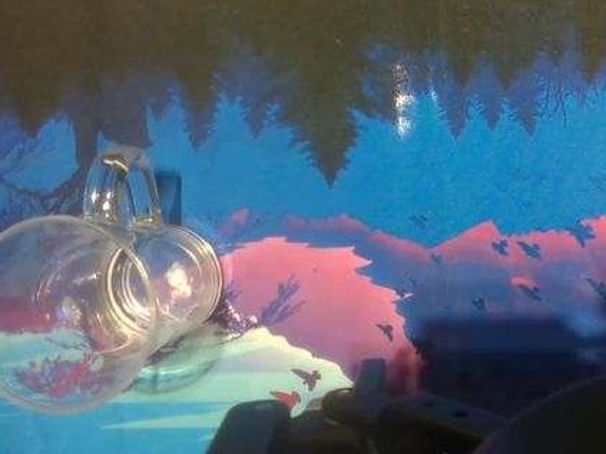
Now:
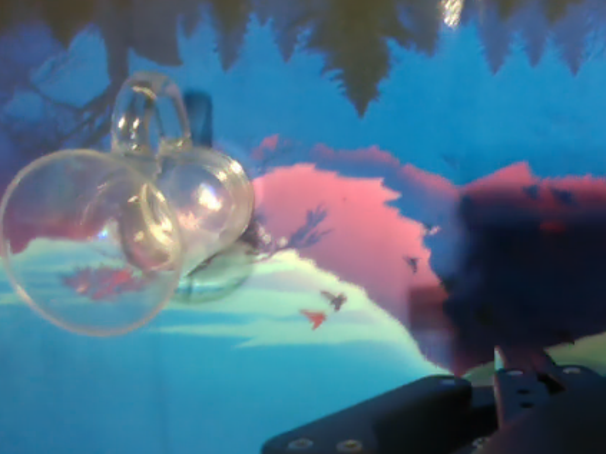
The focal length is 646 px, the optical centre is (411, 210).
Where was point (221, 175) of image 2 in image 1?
[191, 250]
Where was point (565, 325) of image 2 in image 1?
[545, 383]
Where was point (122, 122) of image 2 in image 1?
[94, 195]
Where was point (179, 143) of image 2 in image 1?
[149, 220]
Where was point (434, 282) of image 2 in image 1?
[410, 350]
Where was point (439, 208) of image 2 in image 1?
[410, 272]
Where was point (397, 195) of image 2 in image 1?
[368, 262]
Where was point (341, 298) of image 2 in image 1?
[315, 375]
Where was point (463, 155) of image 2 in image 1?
[431, 217]
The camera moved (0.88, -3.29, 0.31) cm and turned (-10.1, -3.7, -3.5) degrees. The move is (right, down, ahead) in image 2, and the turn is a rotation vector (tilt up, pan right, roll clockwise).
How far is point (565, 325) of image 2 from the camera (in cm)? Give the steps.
Same point in image 1: (545, 383)
Lens distortion: small
Without the rotation = (545, 383) rotated by (10.1, 3.7, 3.5) degrees = (577, 276)
Shift in y = 276 - 325 = -49 px
Pixels from centre = 276 - 210 = 66 px
Depth = (focal length * move down - pixels from centre * move ahead) / shift = (646 * (-3.29) - 66 * 0.31) / (-49) = (-2125.34 - 20.46) / (-49) = -2145.8 / (-49) = 43.8 cm
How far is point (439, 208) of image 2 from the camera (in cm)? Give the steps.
Same point in image 1: (410, 272)
Lens distortion: small
Without the rotation = (410, 272) rotated by (10.1, 3.7, 3.5) degrees = (452, 159)
Shift in y = 159 - 208 = -49 px
Pixels from centre = 159 - 210 = -51 px
Depth = (focal length * move down - pixels from centre * move ahead) / shift = (646 * (-3.29) - (-51) * 0.31) / (-49) = (-2125.34 - (-15.81)) / (-49) = -2109.53 / (-49) = 43.1 cm
